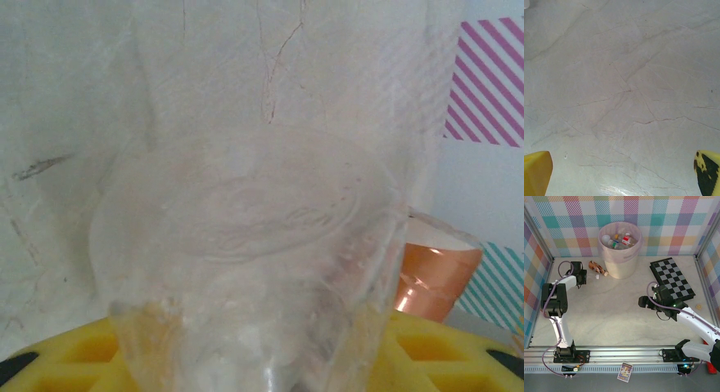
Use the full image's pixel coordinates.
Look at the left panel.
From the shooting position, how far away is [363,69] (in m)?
0.157

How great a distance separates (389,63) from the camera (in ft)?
0.562

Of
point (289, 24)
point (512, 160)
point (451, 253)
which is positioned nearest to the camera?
point (289, 24)

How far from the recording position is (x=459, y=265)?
14.3 cm

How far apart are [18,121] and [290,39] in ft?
0.304

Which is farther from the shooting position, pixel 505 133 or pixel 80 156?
pixel 505 133

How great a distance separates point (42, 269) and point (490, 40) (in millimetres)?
292

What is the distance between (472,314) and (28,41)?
39.2 cm

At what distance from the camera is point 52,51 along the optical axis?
2.93 inches

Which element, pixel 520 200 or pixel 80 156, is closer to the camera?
pixel 80 156

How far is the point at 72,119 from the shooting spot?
81 mm

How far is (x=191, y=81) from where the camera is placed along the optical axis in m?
0.099

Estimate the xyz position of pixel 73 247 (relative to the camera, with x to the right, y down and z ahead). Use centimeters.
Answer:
(-5.2, 1.4, 9.0)

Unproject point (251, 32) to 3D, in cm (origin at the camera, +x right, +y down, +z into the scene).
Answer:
(-0.2, -5.6, 10.9)

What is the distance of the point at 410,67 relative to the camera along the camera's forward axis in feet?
0.608

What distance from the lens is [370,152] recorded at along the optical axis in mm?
183

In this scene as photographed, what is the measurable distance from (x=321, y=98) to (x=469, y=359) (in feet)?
0.365
